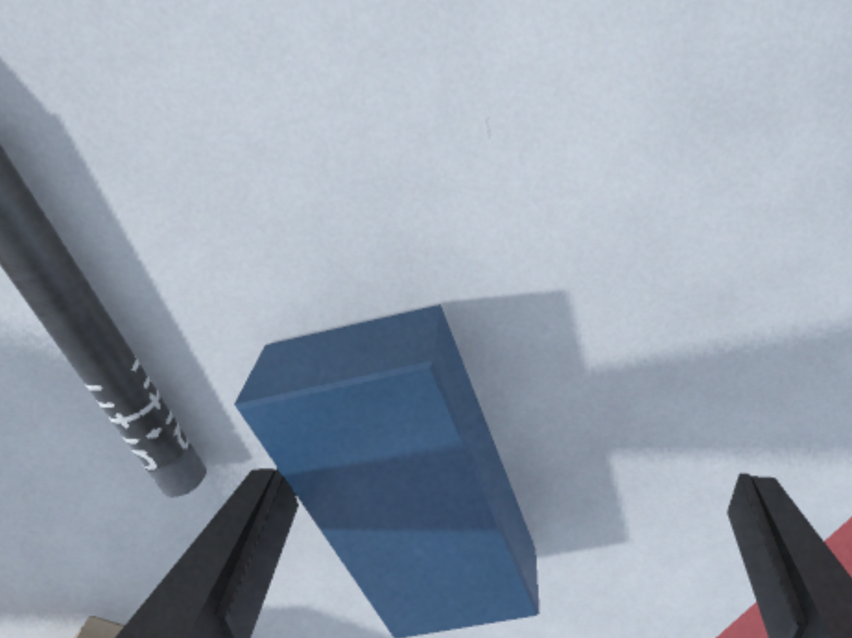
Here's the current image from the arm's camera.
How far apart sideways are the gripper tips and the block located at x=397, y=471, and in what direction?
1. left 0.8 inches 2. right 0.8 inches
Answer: 1.
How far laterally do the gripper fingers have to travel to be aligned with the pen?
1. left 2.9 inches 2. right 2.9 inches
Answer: 1.
